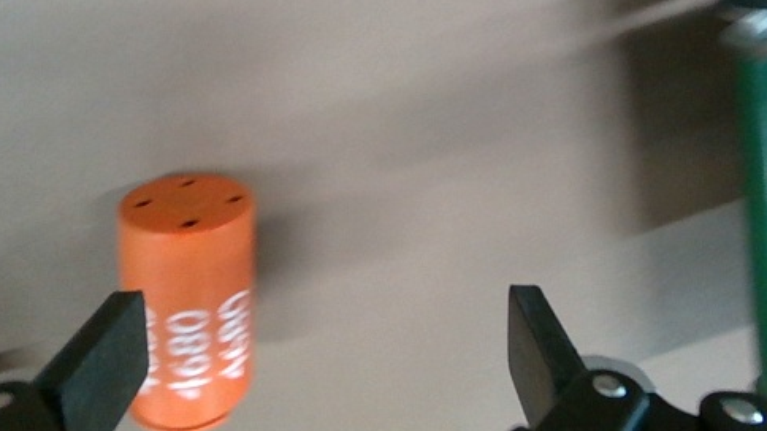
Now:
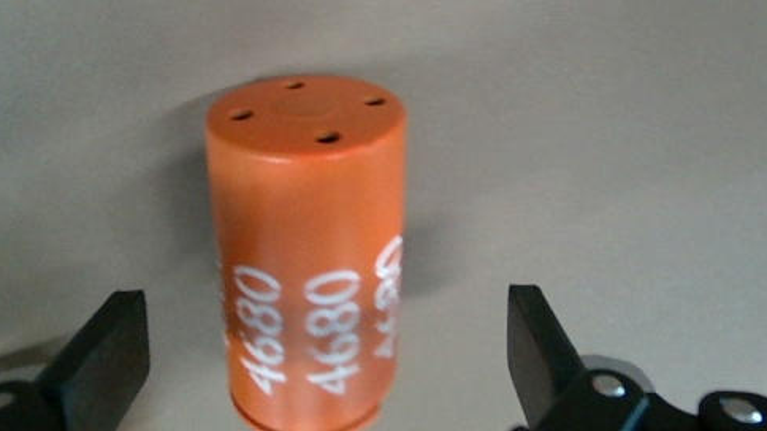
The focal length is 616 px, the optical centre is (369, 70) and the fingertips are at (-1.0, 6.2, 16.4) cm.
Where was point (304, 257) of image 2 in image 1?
[171, 300]
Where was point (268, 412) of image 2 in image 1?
[148, 409]
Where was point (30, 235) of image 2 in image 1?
[3, 273]
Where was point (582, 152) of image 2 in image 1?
[410, 239]
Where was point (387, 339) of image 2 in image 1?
[234, 363]
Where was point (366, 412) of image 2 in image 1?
[215, 415]
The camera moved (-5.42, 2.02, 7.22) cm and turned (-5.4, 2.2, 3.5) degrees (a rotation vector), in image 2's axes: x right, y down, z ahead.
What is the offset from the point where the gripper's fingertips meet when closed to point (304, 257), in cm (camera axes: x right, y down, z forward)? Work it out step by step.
Same point in image 1: (171, 300)
Lens distortion: small
Without the rotation = (171, 300) rotated by (5.4, -2.2, -3.5) degrees = (164, 250)
Disparity in x = 164 − 304 = -140 px
Pixels from centre = 164 − 369 = -205 px
Depth = (focal length × move right − pixels from centre × move ahead) / disparity = (616 × (-5.42) − (-205) × 7.22) / (-140) = (-3338.72 − (-1480.1)) / (-140) = -1858.62 / (-140) = 13.3 cm
Right of the camera = (x − centre x) × depth / focal length = (304 − 369) × 13.3 / 616 = -1.4 cm
Down from the camera = (y − centre y) × depth / focal length = (257 − 70) × 13.3 / 616 = 4.0 cm
From the fingertips = (right, down, depth) − fingertips = (-1.4, 4.0, 13.3) − (-1.0, 6.2, 16.4) = (-0.4, -2.2, -3.1) cm
Would closing now pinch that exact spot? no
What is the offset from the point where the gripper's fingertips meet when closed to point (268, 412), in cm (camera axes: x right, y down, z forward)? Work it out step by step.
Same point in image 1: (148, 409)
Lens distortion: small
Without the rotation = (148, 409) rotated by (5.4, -2.2, -3.5) degrees = (151, 354)
Disparity in x = 151 − 268 = -117 px
Pixels from centre = 151 − 369 = -218 px
Depth = (focal length × move right − pixels from centre × move ahead) / disparity = (616 × (-5.42) − (-218) × 7.22) / (-117) = (-3338.72 − (-1573.96)) / (-117) = -1764.76 / (-117) = 15.1 cm
Right of the camera = (x − centre x) × depth / focal length = (268 − 369) × 15.1 / 616 = -2.5 cm
Down from the camera = (y − centre y) × depth / focal length = (412 − 70) × 15.1 / 616 = 8.4 cm
From the fingertips = (right, down, depth) − fingertips = (-2.5, 8.4, 15.1) − (-1.0, 6.2, 16.4) = (-1.5, 2.2, -1.3) cm
Would closing now pinch that exact spot? no
